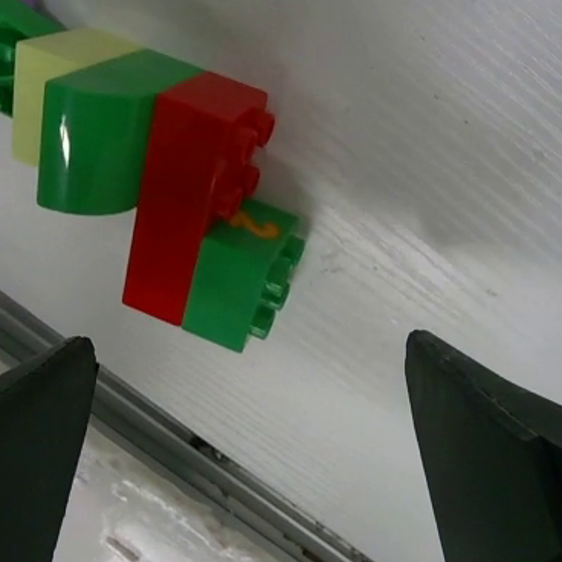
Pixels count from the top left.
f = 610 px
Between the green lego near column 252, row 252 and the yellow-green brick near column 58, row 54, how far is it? 2.7 in.
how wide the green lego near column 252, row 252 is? 1.0 in.
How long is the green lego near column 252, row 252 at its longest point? 1.7 in.
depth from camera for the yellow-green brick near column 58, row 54 5.7 in.
